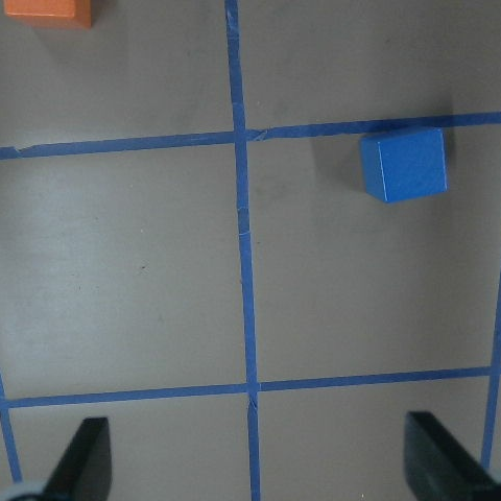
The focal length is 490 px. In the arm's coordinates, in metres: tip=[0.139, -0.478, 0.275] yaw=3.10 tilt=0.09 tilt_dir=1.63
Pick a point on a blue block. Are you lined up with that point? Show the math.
Blue block: pixel (402, 161)
Where the gripper would land: (228, 251)
Error right in the image ≈ 0.131 m
Error up in the image ≈ 0.078 m
Image right, in the arm's axes = (cos(yaw), sin(yaw)) = (cos(3.10), sin(3.10)) = (-0.999, 0.042)
Image up, in the arm's axes = (-sin(yaw), cos(yaw)) = (-0.042, -0.999)
Move = error right × image right + error up × image up = 0.131 × (-0.999, 0.042) + 0.078 × (-0.042, -0.999) = (-0.134, -0.072) m
Target = tip + move = (0.139, -0.478) + (-0.134, -0.072) = (0.005, -0.550) m
Length of the move = √((-0.134)² + (-0.072)²) = 0.152 m
Lined up (within 0.02 m)? 0.152 ≥ 0.02, so no
